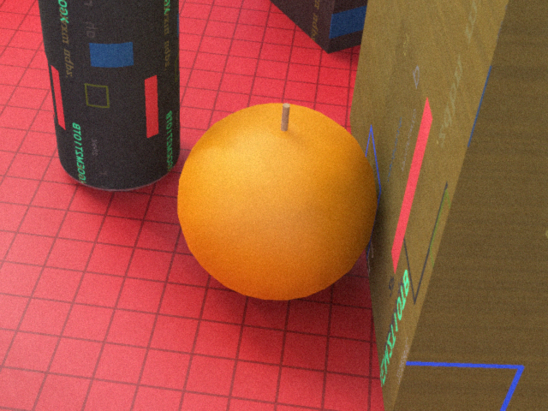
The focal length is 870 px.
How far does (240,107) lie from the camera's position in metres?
0.421

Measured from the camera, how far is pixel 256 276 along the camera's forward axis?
0.299m

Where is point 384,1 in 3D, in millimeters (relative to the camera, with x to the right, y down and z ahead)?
(43, -79, 334)

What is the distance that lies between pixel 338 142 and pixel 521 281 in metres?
0.089

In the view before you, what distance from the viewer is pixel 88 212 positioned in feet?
1.185

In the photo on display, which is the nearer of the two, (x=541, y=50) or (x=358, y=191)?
(x=541, y=50)

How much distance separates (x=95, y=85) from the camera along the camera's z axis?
1.080ft

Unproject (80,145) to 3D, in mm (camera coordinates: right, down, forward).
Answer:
(-79, -24, 353)

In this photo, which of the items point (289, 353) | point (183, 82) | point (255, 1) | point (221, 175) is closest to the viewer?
point (221, 175)

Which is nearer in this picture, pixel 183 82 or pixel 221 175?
pixel 221 175

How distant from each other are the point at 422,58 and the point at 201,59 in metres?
0.206

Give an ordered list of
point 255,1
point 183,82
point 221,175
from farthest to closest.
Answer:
point 255,1 > point 183,82 > point 221,175

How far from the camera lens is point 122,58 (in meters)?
0.322

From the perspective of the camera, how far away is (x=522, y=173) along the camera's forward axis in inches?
8.45

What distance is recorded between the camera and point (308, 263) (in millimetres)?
296

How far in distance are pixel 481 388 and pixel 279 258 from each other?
3.06 inches

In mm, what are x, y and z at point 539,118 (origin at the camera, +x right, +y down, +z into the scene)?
(62, -20, 203)

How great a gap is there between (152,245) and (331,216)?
0.296ft

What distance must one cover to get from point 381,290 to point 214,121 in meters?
0.138

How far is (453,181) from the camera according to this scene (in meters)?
0.220

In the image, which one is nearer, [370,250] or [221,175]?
[221,175]

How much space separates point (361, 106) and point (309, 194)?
0.342 ft

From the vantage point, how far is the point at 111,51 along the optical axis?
1.047ft
